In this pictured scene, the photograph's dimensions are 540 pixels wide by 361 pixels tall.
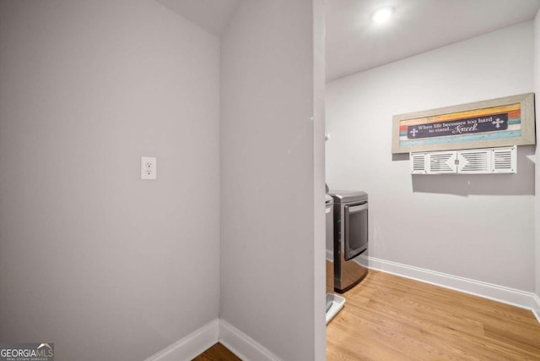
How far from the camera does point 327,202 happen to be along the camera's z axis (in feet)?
5.45

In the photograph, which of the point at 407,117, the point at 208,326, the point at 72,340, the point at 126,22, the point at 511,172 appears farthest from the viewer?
the point at 407,117

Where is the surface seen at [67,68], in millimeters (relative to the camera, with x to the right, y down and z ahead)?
(-893, -496, 898)

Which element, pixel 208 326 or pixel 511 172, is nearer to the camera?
pixel 208 326

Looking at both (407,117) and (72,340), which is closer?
(72,340)

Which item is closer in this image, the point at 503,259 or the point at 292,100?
the point at 292,100

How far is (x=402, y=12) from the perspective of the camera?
1665 mm

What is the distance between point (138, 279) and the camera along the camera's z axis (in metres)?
1.10

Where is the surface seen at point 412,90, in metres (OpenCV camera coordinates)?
(1.60, -1.01, 2.29)

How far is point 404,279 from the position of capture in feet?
7.41

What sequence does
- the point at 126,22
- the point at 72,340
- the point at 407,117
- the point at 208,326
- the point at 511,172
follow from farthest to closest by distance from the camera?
the point at 407,117
the point at 511,172
the point at 208,326
the point at 126,22
the point at 72,340

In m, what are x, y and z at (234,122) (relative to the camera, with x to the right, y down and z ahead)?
(-0.24, -0.39, 1.38)

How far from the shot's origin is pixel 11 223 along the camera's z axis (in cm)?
78

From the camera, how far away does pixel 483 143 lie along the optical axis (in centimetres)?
190

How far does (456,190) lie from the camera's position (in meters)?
2.06

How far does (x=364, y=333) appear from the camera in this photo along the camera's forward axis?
1.44 m

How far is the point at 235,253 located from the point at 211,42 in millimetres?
1474

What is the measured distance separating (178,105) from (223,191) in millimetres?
623

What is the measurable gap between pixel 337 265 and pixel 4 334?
2.04 m

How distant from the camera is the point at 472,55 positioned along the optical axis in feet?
6.46

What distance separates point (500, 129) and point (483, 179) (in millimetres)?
461

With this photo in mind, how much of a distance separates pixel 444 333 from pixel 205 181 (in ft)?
6.54

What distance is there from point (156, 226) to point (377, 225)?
2411 millimetres
